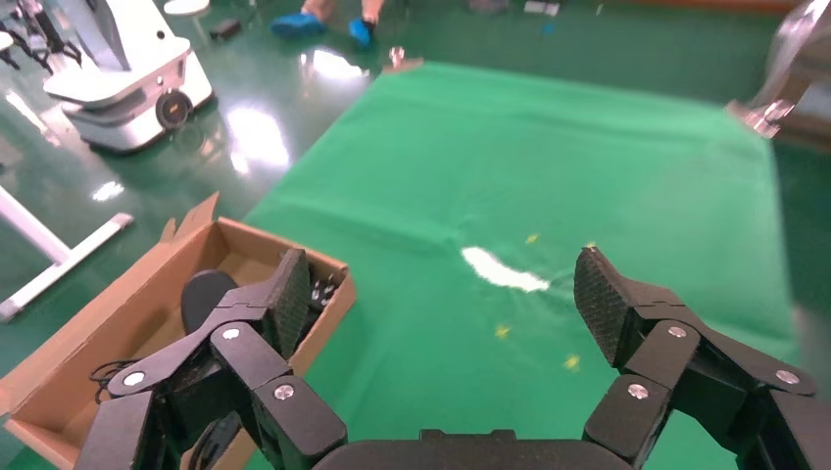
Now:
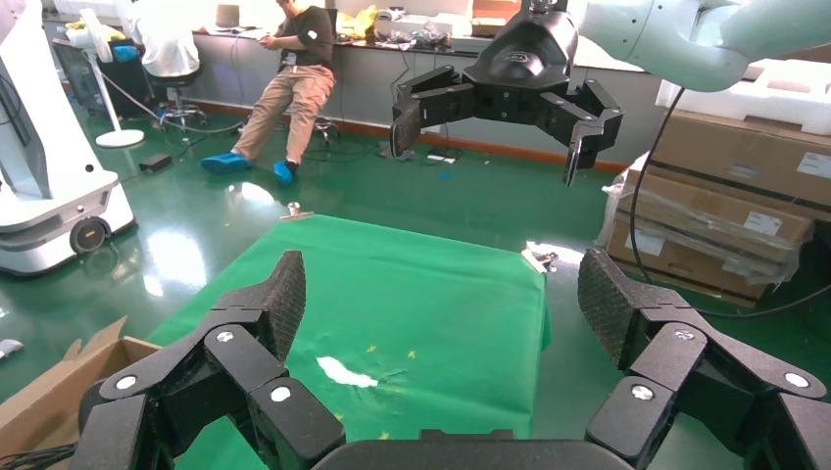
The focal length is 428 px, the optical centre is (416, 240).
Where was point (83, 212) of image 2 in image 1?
[163, 85]
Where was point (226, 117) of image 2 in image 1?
out of view
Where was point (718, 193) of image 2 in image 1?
out of view
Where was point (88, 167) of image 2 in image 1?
[159, 34]
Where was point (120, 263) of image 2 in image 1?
[206, 139]
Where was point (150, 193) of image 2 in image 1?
[224, 63]
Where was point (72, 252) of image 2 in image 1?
[160, 127]
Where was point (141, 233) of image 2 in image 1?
[221, 107]
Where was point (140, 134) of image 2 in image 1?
[206, 1]
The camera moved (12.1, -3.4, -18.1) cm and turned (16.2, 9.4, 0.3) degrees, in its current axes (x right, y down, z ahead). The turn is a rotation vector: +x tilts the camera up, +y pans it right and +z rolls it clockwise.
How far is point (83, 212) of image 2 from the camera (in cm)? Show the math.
Same point in image 1: (163, 85)
Lens distortion: small
Corrected for the turn = (163, 85) rotated by (-16.2, -9.4, -0.3) degrees = (77, 204)
Disparity in y = 204 - 212 = -8 px, too small to triangulate
Estimated depth ~ 200.9 cm
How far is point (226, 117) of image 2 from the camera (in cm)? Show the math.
Same point in image 1: out of view, so can't triangulate
Estimated depth ~ 386.4 cm
